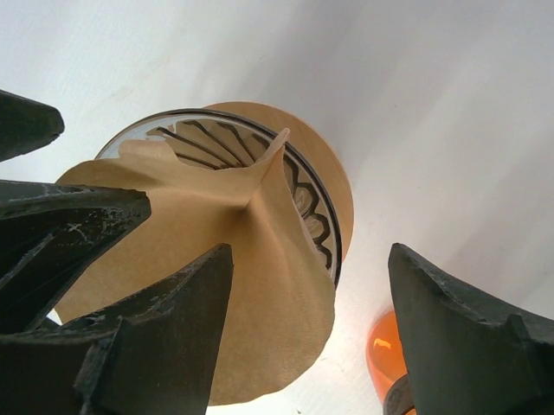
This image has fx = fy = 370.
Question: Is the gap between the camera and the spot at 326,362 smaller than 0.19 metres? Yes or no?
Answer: no

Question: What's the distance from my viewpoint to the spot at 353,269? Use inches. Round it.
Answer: 12

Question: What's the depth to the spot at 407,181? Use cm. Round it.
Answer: 29

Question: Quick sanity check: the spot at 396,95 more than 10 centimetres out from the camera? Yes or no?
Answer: yes

